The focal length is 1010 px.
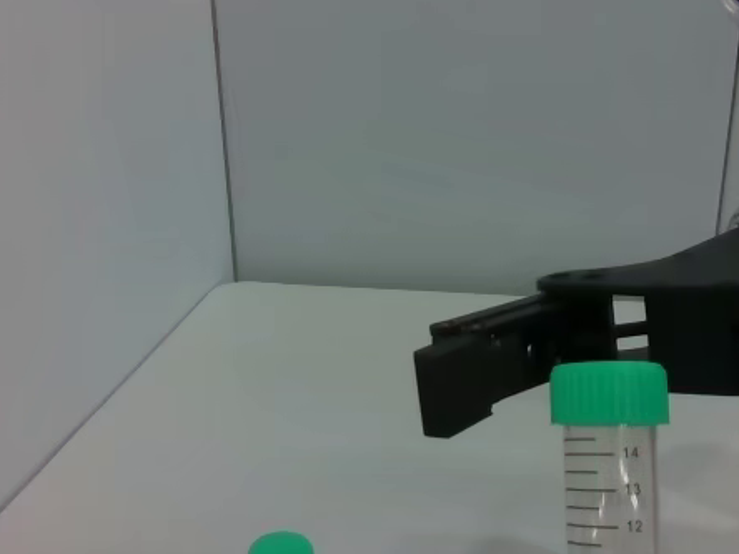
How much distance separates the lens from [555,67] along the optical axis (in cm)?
72.2

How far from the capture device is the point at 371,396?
2.102 feet

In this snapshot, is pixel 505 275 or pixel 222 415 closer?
pixel 222 415

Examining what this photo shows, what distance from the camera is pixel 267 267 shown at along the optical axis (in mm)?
827

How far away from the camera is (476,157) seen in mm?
758

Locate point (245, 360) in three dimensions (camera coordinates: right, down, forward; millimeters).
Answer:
(-85, 57, 689)

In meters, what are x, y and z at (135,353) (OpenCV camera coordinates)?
(-0.155, 0.051, 0.671)

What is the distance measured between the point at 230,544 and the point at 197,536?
0.76 inches

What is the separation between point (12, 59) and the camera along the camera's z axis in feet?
1.639

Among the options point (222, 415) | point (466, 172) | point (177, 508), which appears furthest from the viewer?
point (466, 172)

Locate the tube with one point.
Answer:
(610, 539)

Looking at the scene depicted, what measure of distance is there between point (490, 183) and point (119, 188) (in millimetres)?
282

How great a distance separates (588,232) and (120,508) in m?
0.407

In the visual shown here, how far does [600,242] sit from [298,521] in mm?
358

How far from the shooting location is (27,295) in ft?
1.742

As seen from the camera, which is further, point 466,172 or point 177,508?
point 466,172

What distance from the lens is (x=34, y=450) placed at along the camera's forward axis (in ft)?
1.817

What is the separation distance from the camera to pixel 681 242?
0.750 meters
